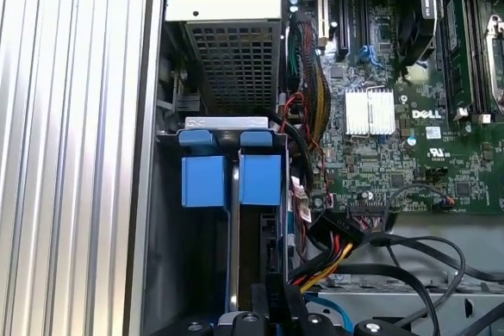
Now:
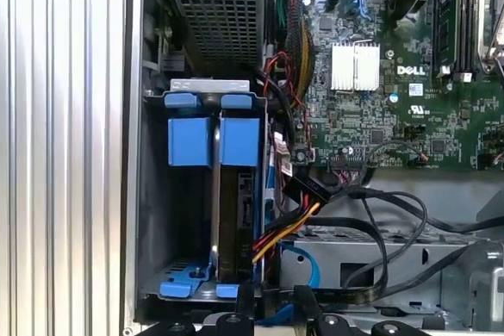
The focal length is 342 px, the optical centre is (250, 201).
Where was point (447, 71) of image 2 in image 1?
[465, 112]
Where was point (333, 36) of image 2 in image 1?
[345, 84]
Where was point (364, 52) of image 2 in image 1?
[377, 97]
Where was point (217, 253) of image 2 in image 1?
[237, 304]
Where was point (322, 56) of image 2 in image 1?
[335, 102]
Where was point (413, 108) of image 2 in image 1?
[432, 151]
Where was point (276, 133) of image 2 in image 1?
[293, 177]
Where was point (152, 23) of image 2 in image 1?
[167, 66]
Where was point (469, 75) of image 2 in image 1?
[487, 116]
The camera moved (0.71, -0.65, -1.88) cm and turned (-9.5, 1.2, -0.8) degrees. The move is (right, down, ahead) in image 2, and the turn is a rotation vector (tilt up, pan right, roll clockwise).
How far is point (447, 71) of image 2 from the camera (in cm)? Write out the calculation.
Match in image 1: (465, 112)
Lens distortion: small
Corrected for the turn = (465, 112) rotated by (9.5, -1.2, 0.8) degrees = (469, 53)
Disparity in x = 469 - 447 = 22 px
Pixels from centre = 469 - 250 = 219 px
Depth = (focal length * move right - pixels from centre * move ahead) / disparity = (342 * 0.71 - 219 * (-1.88)) / 22 = (242.82 - (-411.72)) / 22 = 654.54 / 22 = 29.8 cm
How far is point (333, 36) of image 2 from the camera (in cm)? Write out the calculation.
Match in image 1: (345, 84)
Lens distortion: small
Corrected for the turn = (345, 84) rotated by (9.5, -1.2, 0.8) degrees = (346, 19)
Disparity in y = 19 - 36 = -17 px
Pixels from centre = 19 - 201 = -182 px
Depth = (focal length * move down - pixels from centre * move ahead) / disparity = (342 * (-0.65) - (-182) * (-1.88)) / (-17) = (-222.3 - 342.16) / (-17) = -564.46 / (-17) = 33.2 cm
